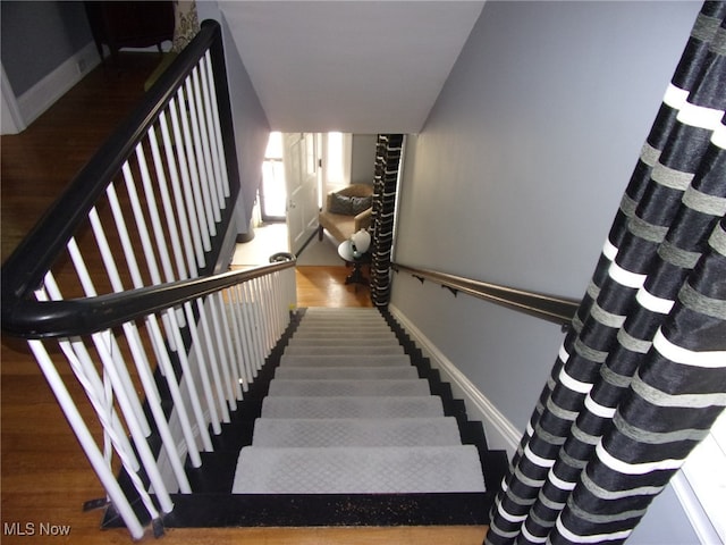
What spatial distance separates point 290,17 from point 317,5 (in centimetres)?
15

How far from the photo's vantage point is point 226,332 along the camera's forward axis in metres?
1.69

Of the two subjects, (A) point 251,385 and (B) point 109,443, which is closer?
(B) point 109,443

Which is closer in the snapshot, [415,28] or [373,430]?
[373,430]

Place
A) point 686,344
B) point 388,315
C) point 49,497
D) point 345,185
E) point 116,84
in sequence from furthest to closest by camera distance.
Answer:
point 345,185, point 388,315, point 116,84, point 49,497, point 686,344

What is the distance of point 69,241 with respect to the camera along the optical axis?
2.78ft

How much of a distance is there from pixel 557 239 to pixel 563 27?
2.25 ft

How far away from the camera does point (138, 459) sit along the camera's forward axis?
3.99ft

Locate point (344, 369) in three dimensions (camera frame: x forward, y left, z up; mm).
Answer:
(2586, 110, -568)

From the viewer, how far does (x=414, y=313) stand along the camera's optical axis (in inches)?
158

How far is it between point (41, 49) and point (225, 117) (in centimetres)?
168

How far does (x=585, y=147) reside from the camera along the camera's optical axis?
1253 mm

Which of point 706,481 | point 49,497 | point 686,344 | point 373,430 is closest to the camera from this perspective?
point 686,344

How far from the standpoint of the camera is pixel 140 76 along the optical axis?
3.21m

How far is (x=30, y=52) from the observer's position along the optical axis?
265cm

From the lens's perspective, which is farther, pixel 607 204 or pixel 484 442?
pixel 484 442

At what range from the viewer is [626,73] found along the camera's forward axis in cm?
108

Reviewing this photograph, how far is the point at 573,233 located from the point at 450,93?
1.79m

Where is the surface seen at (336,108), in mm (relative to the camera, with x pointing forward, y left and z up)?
(3225, 195, 1196)

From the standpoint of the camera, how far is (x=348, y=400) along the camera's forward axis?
2016 millimetres

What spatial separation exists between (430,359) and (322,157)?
184 inches

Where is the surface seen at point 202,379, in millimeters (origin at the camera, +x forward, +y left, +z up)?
(1434, 521, -348)

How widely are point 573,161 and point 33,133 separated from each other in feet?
9.43
